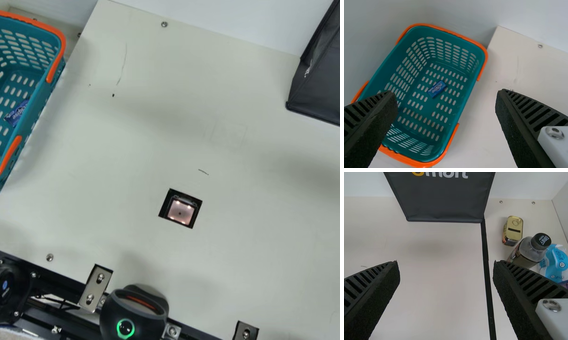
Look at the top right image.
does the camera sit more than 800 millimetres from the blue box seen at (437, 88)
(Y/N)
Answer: N
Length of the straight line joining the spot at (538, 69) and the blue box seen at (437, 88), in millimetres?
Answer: roughly 368 millimetres
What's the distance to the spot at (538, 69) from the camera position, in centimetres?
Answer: roughly 44.9 centimetres
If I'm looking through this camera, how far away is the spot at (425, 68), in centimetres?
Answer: roughly 59.5 centimetres
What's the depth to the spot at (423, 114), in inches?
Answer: roughly 21.0 inches
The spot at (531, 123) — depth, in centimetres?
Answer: roughly 7.7 centimetres
